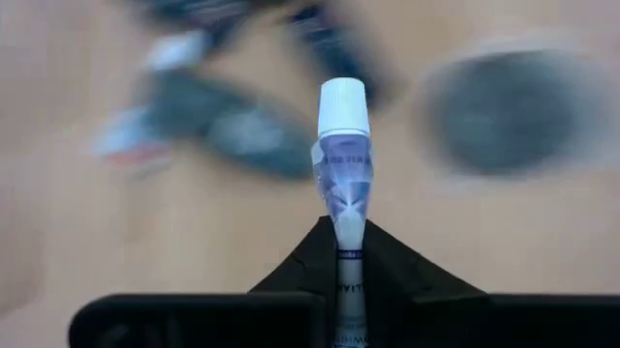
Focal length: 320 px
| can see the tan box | NO |
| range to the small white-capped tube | 9.2 cm |
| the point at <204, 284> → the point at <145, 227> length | 5.8 cm |
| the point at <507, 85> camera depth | 19.6 cm |
